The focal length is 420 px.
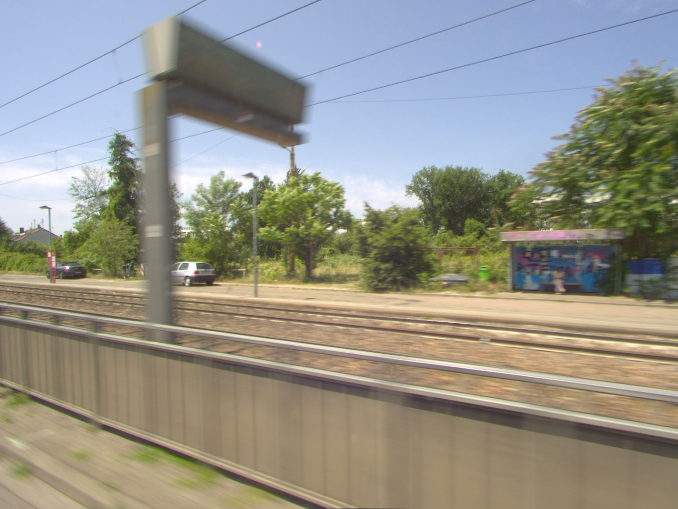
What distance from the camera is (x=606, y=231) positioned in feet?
47.5

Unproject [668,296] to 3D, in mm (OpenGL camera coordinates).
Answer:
(11848, -1454, -14402)

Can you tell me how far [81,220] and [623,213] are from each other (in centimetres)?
6245

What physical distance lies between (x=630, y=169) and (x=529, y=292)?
5.76 meters

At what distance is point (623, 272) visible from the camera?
1502 centimetres

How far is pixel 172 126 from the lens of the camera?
3262mm

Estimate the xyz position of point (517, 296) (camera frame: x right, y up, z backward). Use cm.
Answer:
(705, -160, -1607)

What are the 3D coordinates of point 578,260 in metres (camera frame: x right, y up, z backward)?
(9.60, -0.22, -16.23)

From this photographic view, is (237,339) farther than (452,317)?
No

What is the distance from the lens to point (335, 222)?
26.8 meters

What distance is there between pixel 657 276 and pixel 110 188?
56873 millimetres

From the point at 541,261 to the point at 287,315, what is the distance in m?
11.2

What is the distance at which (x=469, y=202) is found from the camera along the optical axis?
2481 inches

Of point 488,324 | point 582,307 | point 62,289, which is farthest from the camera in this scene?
point 62,289

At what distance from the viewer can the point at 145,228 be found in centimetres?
331

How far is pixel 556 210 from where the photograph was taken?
17714mm

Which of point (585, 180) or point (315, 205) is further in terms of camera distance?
point (315, 205)

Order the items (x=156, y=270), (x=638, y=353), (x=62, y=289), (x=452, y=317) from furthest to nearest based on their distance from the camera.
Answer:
(x=62, y=289)
(x=452, y=317)
(x=638, y=353)
(x=156, y=270)

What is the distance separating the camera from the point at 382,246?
64.1ft

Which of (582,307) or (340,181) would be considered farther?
(340,181)

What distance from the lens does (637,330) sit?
809 centimetres

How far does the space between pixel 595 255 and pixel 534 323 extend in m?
8.96

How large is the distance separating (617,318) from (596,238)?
16.0ft
